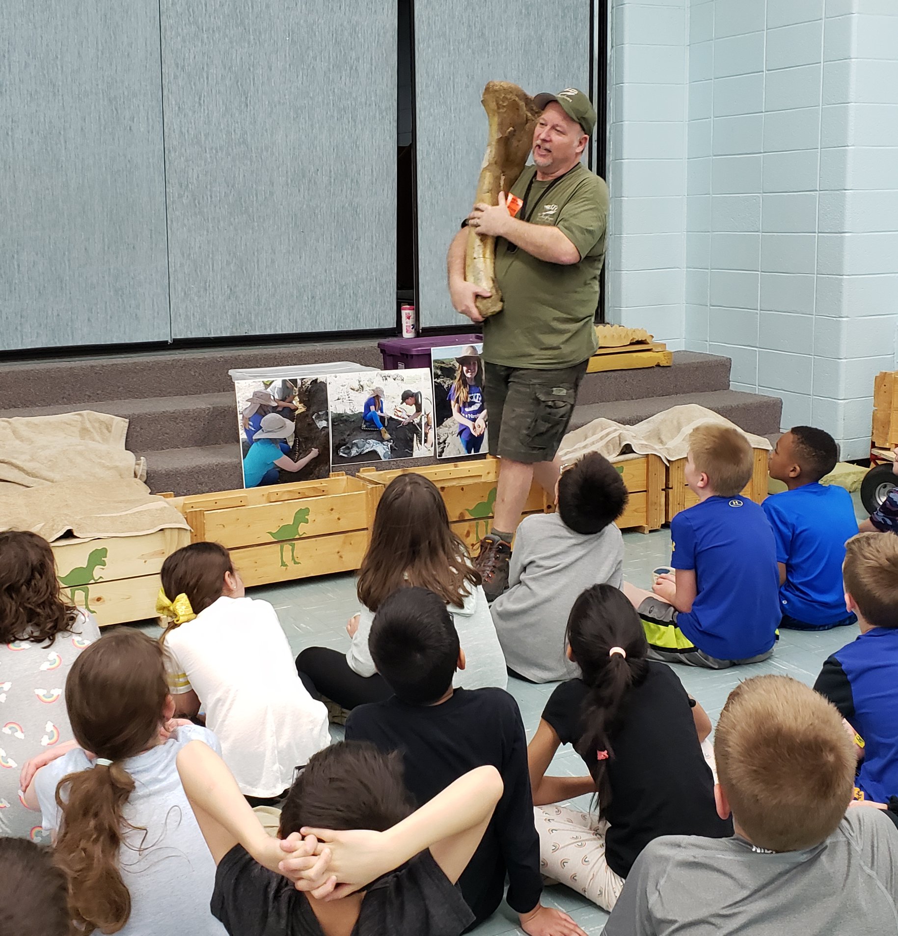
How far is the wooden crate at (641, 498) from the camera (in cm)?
482.8
